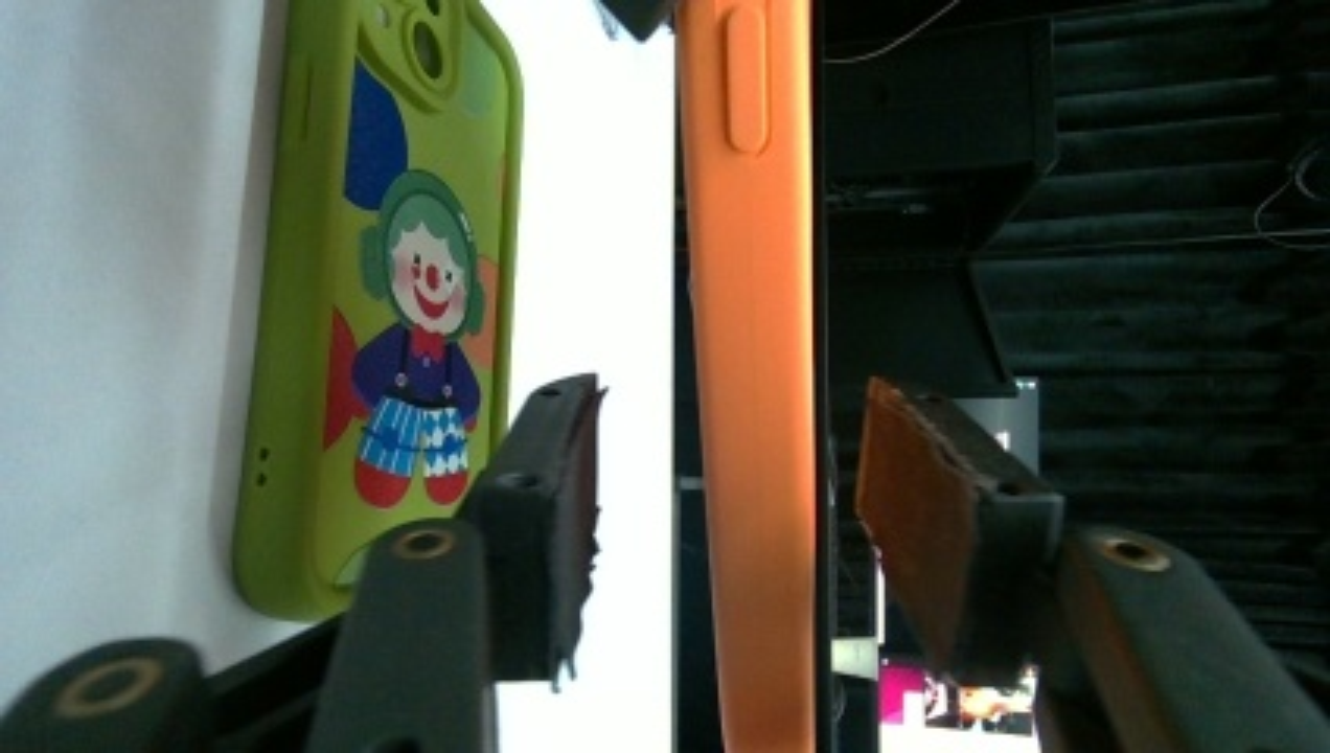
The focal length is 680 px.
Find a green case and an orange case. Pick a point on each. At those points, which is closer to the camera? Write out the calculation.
Green case: pixel (384, 315), depth ≈ 14.2 cm
Orange case: pixel (744, 39), depth ≈ 5.4 cm
Comparison: 5.4 < 14.2
Closer to the camera: orange case
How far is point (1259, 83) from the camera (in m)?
1.588
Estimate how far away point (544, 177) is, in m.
0.251
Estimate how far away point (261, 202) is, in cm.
12.5
